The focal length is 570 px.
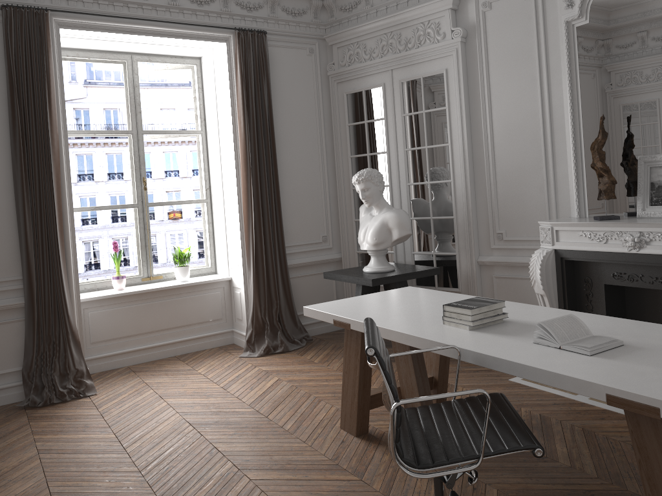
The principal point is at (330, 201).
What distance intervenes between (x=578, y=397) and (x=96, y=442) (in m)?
3.13

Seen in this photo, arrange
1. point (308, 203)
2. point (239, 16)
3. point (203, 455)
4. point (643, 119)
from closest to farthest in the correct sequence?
point (203, 455) → point (643, 119) → point (239, 16) → point (308, 203)

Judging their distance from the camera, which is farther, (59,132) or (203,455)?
(59,132)

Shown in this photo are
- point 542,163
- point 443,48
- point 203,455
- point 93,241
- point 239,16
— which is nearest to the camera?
point 203,455

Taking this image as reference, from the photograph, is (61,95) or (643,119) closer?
(643,119)

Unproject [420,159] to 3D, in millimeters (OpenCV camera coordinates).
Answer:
(847, -396, 5408)

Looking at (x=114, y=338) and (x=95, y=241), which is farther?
(x=95, y=241)

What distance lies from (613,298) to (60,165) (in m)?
4.41

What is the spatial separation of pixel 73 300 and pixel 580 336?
3.93 meters

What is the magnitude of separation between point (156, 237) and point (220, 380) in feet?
14.4

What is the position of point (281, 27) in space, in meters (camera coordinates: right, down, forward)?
(-0.51, -1.79, 5.86)

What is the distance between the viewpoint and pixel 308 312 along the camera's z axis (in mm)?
3639

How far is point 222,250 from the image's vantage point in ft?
19.6

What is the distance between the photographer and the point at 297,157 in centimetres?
595

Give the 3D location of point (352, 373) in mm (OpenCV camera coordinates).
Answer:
(129, 1024, 3400)

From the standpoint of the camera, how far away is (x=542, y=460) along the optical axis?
9.75 ft

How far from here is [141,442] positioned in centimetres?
356

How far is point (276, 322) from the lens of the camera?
5.52 metres

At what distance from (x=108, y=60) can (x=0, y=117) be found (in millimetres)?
1481

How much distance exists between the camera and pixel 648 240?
11.9ft

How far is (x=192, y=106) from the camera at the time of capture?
8859 millimetres

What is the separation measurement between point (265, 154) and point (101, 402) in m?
2.62

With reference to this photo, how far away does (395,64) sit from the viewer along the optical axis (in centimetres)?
551
